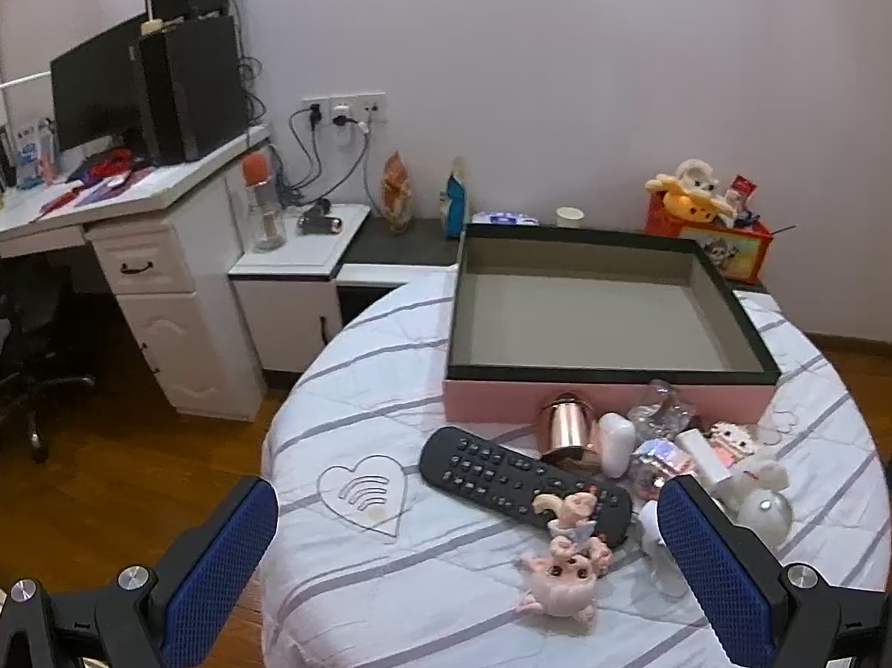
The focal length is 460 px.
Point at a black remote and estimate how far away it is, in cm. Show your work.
Position in the image: (459, 463)
Edge pixels: (515, 518), (536, 458)
Size in pixels = sqrt((536 - 515)^2 + (518 - 458)^2) = 64 px
Physical size: about 4.3 cm
Distance = focal length * physical size / size in pixels = 460 * 4.3 / 64 = 30.9 cm
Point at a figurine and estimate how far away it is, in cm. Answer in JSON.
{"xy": [563, 578], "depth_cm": 23.4}
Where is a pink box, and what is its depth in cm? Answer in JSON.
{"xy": [584, 312], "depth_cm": 46.8}
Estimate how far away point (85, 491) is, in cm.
101.3
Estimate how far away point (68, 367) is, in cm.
129.8
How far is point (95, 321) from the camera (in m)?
1.656
